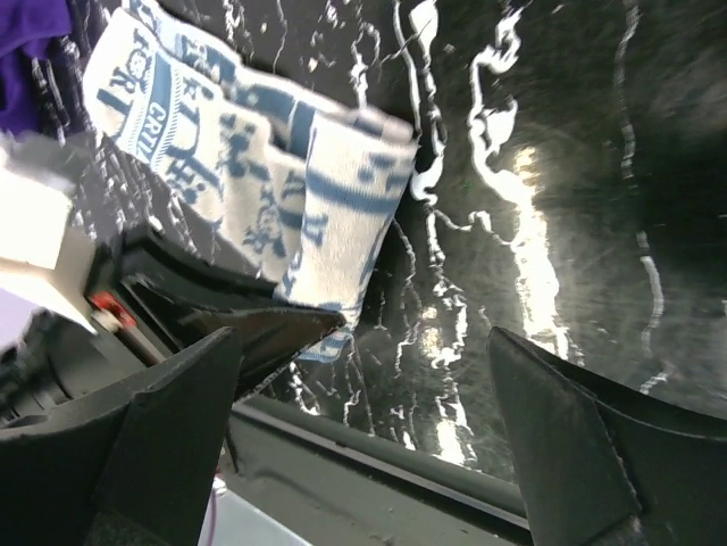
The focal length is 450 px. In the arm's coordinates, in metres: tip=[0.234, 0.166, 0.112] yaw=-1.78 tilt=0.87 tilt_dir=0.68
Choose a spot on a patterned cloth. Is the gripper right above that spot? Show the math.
Patterned cloth: at (297, 170)
Spot straight below the gripper: (505, 261)
Gap right in the image ≈ -0.140 m
Gap up in the image ≈ 0.035 m
Image right, in the arm's axes = (cos(yaw), sin(yaw)) = (cos(-1.78), sin(-1.78)) = (-0.208, -0.978)
Image up, in the arm's axes = (-sin(yaw), cos(yaw)) = (0.978, -0.208)
Move = gap right × image right + gap up × image up = -0.140 × (-0.208, -0.978) + 0.035 × (0.978, -0.208) = (0.063, 0.130) m
New position = tip + move = (0.234, 0.166) + (0.063, 0.130) = (0.297, 0.296) m
Length of the move = √(0.063² + 0.130²) = 0.144 m
Lined up (within 0.02 m)? 0.144 ≥ 0.02, so no
